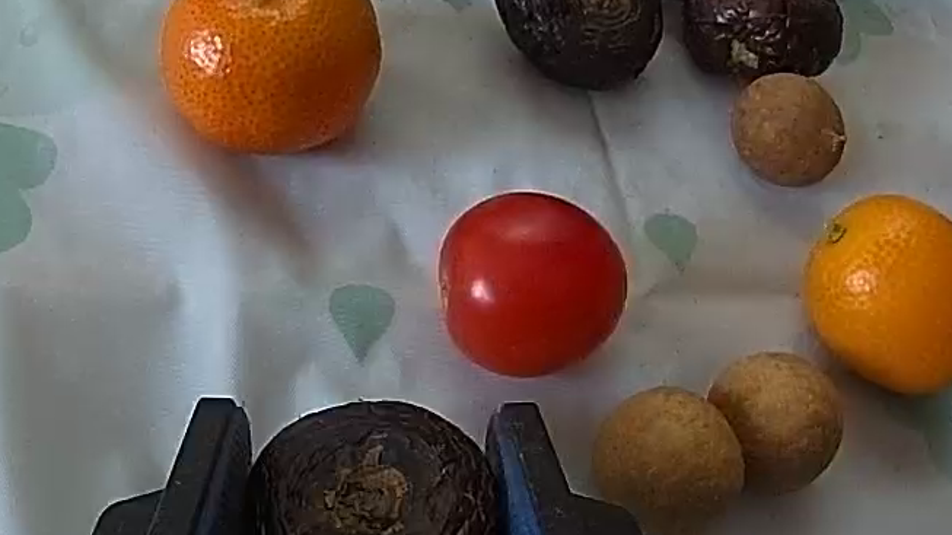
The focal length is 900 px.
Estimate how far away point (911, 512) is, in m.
0.142
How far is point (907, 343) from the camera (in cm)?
13.9
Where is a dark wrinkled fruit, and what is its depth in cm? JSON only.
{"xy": [371, 505], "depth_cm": 10.3}
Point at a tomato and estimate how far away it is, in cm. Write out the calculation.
Location: (532, 274)
Opposite edges: (441, 284), (626, 284)
Apparent size = 626 - 441 = 185 px
Physical size ≈ 3.0 cm
Distance = focal length · physical size / apparent size = 900 · 3.0 / 185 = 14.6 cm
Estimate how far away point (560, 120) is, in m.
0.186
